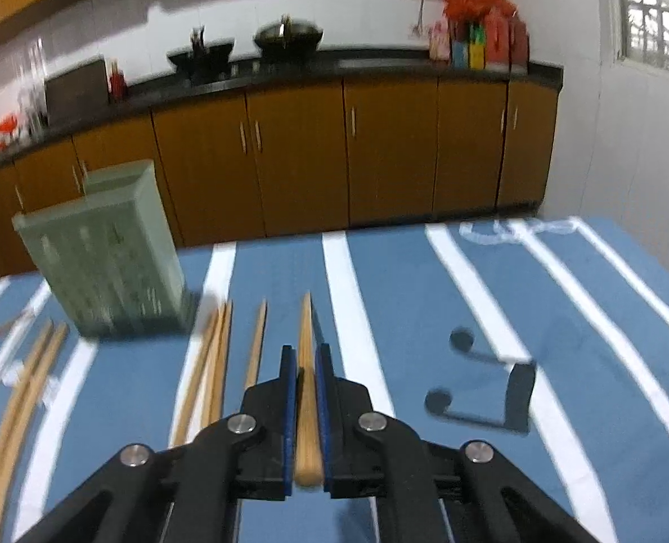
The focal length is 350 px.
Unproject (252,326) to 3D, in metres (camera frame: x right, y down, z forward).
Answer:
(-0.074, 0.050, 0.303)

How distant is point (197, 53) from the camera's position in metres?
1.151

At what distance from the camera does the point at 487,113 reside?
138.1 cm

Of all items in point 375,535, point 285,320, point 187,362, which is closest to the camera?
point 375,535

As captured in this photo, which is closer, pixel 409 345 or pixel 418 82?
pixel 409 345

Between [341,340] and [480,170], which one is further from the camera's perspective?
[480,170]

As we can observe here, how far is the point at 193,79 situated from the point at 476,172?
4.614 feet

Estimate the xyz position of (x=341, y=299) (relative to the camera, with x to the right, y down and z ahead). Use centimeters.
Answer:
(0.7, 2.7, 33.1)

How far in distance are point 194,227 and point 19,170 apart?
0.940 meters

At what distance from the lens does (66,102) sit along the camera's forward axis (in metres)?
1.316

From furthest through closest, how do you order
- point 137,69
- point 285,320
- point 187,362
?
point 137,69 > point 285,320 > point 187,362

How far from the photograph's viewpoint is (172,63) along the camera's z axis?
121.7cm

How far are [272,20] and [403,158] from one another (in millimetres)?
1015

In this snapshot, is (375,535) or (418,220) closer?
(375,535)

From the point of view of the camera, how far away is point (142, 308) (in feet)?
0.901

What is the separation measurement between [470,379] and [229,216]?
136.4cm

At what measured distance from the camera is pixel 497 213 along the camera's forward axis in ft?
5.745

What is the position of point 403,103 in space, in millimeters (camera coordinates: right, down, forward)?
(297, -697, 1301)

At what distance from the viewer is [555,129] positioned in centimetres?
148.1

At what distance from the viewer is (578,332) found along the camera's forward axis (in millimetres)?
276

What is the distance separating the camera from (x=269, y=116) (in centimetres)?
123.6

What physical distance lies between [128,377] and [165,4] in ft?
6.284

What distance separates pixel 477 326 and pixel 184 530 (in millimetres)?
296
